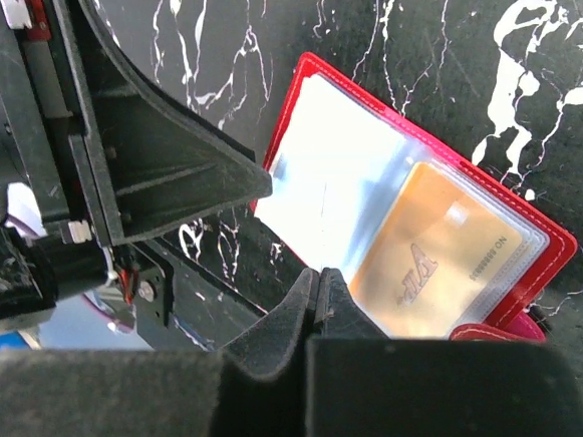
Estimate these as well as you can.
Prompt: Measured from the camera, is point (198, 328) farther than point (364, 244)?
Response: yes

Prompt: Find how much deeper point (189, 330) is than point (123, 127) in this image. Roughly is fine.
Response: 21 centimetres

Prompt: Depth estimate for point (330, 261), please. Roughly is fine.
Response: 24 centimetres

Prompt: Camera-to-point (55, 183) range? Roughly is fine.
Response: 18 centimetres

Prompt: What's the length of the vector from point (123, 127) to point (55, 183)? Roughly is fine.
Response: 3 centimetres

